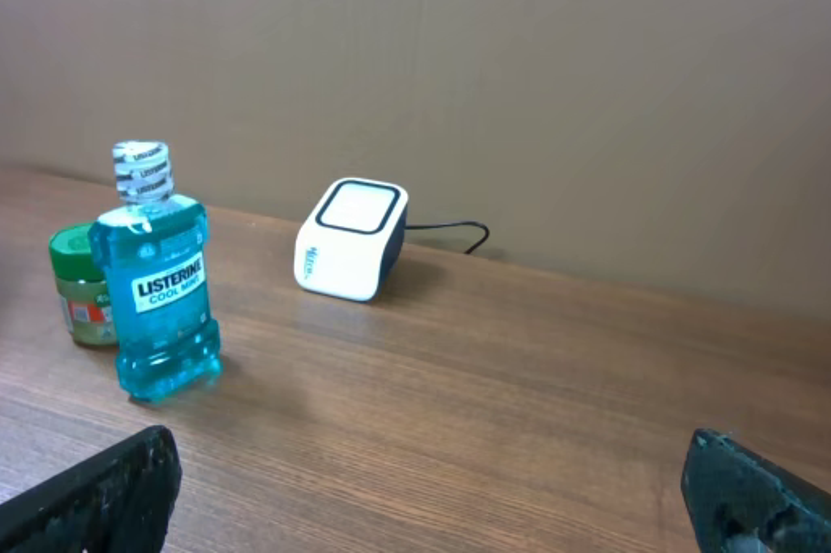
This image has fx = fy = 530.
1. To push the green-lidded jar out of the shot without it ever being centred, should the camera turn right or left?
Right.
2. To slide the green-lidded jar away from the centre of the photo, which side of it should I push, left or right?
Right.
